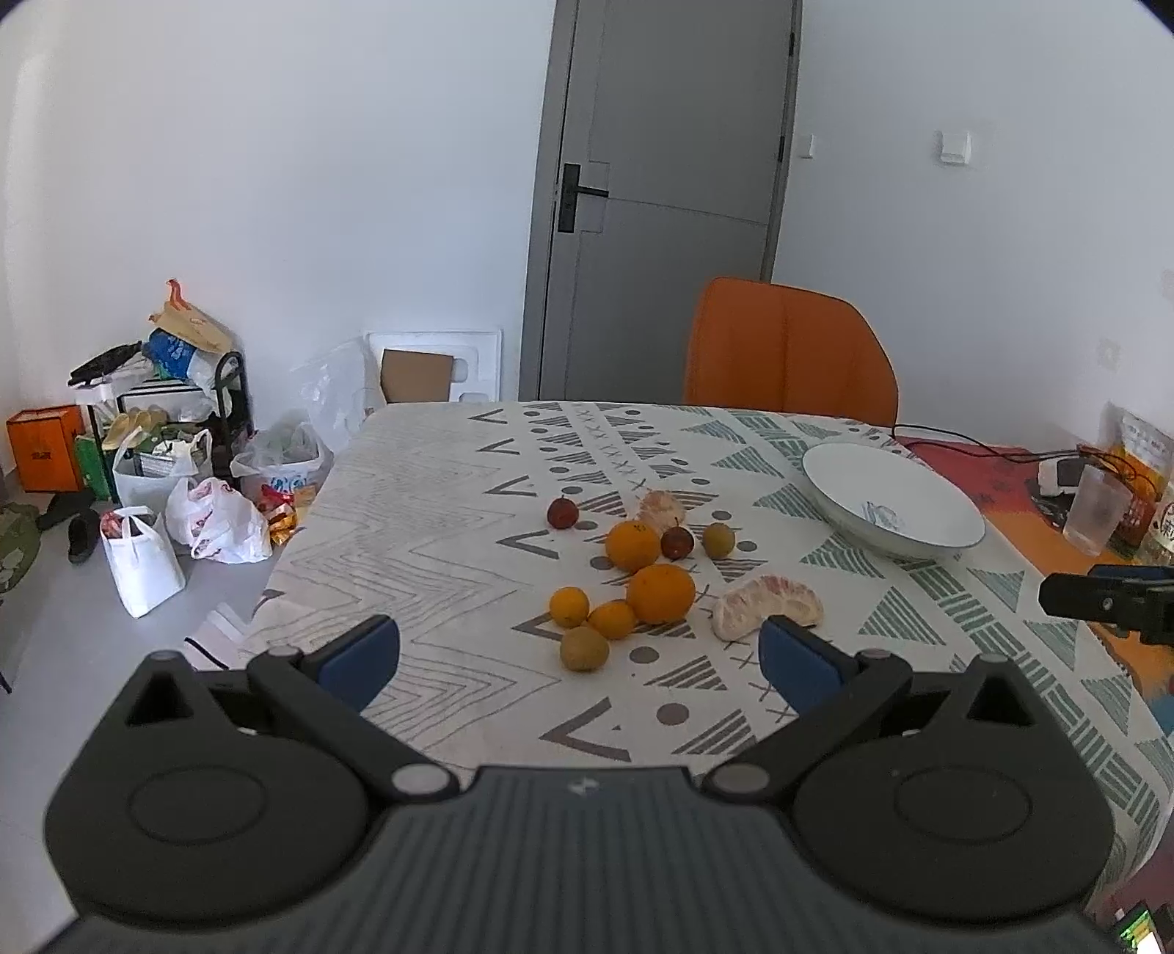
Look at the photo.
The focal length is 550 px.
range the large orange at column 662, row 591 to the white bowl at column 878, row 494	34 centimeters
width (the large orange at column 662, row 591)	4 centimeters
